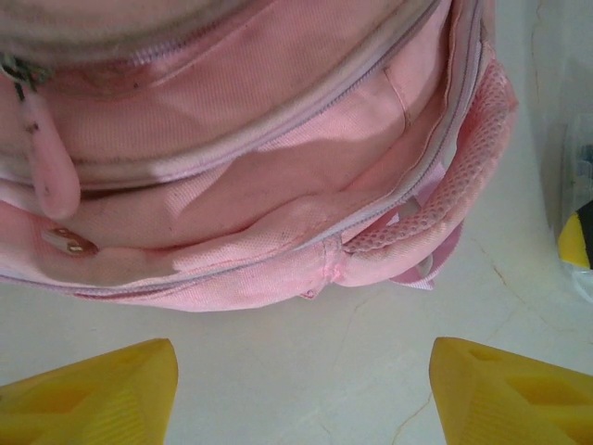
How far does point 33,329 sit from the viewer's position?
0.516 feet

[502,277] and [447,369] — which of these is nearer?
[447,369]

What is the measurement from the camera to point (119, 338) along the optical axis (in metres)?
0.166

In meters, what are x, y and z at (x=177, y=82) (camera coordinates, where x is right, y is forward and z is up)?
(-0.035, 0.105, 0.040)

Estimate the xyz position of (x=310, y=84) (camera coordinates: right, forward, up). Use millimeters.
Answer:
(4, 115, 43)

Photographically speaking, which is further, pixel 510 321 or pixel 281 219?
pixel 510 321

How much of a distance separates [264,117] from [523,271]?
0.220 metres

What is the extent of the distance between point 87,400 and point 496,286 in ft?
0.778

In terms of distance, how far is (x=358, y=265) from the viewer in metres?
0.141

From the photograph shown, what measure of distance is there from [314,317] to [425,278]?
0.065m

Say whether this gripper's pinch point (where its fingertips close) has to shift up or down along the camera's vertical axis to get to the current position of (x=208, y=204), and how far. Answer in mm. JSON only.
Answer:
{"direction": "up", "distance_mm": 40}

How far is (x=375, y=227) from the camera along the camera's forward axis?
0.466 ft

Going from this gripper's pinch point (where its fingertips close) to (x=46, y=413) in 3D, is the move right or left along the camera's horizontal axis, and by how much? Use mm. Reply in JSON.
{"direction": "left", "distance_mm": 43}

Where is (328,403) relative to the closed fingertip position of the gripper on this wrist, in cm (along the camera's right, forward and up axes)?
(1.4, 9.4, -6.0)

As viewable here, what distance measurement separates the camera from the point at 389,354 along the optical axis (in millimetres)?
203

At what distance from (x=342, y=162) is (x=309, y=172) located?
0.048ft

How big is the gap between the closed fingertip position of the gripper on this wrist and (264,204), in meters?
0.049

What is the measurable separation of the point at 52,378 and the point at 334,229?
0.083 metres

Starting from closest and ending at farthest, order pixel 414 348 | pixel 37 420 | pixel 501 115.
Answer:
pixel 37 420, pixel 501 115, pixel 414 348

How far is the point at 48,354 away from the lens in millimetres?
157

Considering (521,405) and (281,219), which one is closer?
(521,405)

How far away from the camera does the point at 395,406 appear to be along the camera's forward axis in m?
0.198

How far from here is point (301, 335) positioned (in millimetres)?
191

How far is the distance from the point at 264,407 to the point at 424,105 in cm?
15.8

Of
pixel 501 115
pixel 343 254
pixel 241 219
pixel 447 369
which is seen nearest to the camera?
pixel 447 369

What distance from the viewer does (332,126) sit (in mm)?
128

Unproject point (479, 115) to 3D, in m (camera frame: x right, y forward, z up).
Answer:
(0.084, 0.166, 0.048)
